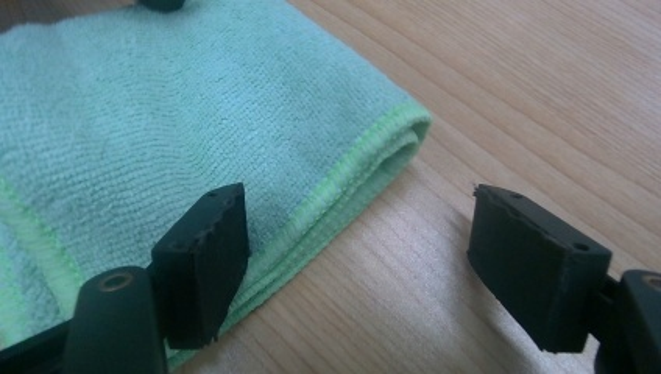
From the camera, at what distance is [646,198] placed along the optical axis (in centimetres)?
10.6

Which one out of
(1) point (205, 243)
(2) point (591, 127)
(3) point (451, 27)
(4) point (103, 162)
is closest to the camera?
(1) point (205, 243)

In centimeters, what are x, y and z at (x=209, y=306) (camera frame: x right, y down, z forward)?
(-2.4, 2.3, 6.6)

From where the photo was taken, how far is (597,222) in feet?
0.344

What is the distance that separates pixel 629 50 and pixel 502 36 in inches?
1.81

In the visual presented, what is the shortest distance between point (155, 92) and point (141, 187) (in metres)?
0.033

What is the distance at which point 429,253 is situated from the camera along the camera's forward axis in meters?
0.106

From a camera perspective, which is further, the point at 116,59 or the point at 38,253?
the point at 116,59

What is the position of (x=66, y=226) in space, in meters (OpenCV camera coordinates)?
(-0.064, 0.010, 0.082)

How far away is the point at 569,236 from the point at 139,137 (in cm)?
10.6

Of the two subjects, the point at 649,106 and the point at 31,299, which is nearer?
the point at 31,299

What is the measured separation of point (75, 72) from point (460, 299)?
0.133 m

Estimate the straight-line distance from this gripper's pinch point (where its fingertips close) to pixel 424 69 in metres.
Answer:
0.066

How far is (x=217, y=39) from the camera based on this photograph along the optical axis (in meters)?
0.114

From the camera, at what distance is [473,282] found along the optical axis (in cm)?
10.1

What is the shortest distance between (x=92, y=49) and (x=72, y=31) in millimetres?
11

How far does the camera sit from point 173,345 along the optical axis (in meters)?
0.065

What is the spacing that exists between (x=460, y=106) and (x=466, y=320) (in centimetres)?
7.5

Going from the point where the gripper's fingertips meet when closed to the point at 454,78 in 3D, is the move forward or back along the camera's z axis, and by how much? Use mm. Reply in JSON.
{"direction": "forward", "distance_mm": 20}

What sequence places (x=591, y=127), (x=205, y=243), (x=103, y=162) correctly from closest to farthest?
(x=205, y=243), (x=103, y=162), (x=591, y=127)

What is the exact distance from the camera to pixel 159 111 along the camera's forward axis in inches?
3.94

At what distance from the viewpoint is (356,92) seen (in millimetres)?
92

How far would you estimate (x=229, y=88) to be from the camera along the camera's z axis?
10.3 cm

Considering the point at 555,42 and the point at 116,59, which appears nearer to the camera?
the point at 116,59

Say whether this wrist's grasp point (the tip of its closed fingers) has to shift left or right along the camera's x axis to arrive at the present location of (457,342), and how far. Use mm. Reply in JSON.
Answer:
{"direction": "right", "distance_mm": 27}

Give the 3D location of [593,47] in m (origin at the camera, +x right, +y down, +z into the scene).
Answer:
(0.104, -0.055, 0.133)

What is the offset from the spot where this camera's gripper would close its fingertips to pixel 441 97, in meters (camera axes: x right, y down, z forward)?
(0.034, -0.041, 0.017)
